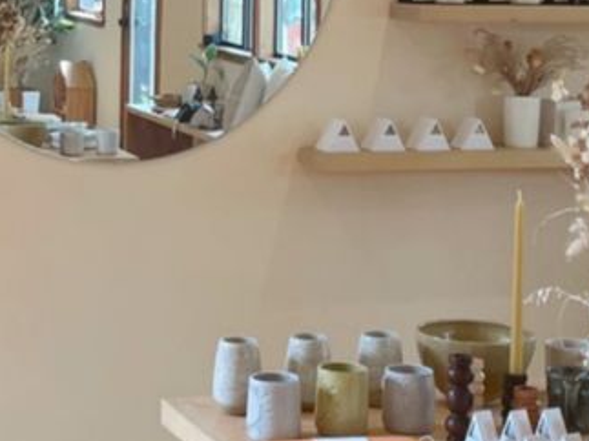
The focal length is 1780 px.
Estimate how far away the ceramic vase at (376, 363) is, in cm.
262.1
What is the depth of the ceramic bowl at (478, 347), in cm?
255.5
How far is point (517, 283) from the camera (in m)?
2.537
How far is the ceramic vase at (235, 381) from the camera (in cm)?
255.5
